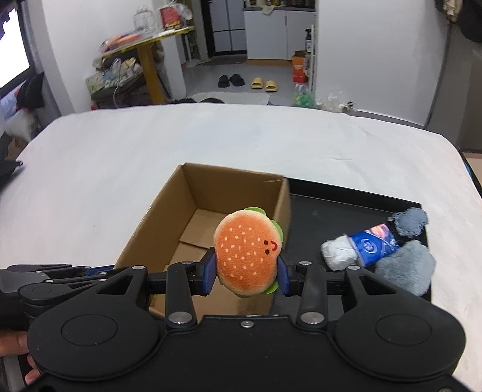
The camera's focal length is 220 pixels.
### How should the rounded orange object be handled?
It should be held gently around its sides and kept steady so that it is neither squeezed too hard nor dropped.

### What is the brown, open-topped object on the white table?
It is an open cardboard box.

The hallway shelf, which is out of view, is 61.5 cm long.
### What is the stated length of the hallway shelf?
61.5 cm

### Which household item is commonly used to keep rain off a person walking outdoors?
An umbrella

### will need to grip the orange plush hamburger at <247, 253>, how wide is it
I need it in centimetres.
3.8 cm.

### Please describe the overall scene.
A black gripper is positioned over a white table and holds a rounded orange object in front of an open cardboard box. To the right, a blue-and-white item and grey, soft-looking objects rest on a black surface. Footwear and white cabinets are visible in the room behind the table.

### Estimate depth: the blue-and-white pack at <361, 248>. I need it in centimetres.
28.1 cm.

